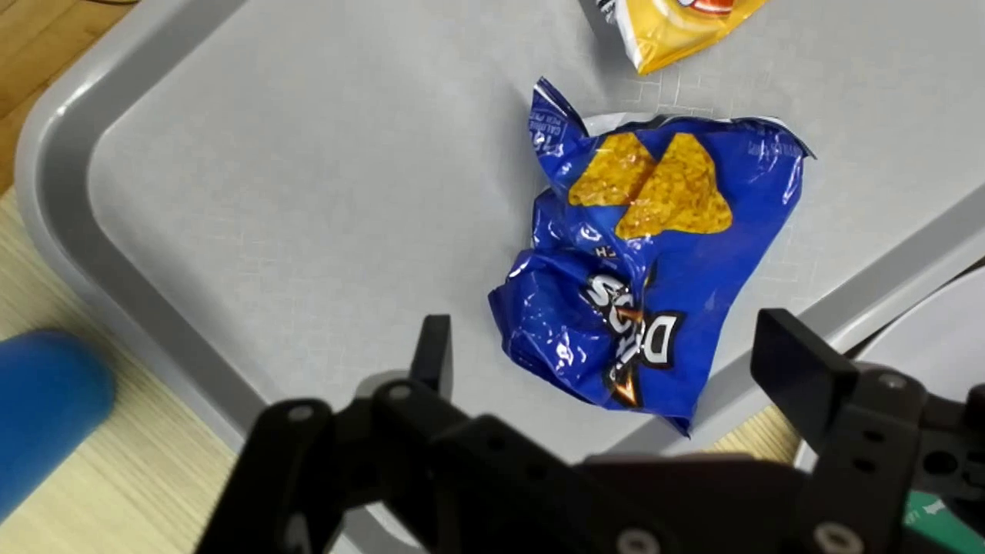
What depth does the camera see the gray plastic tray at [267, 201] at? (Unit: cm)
25.7 centimeters

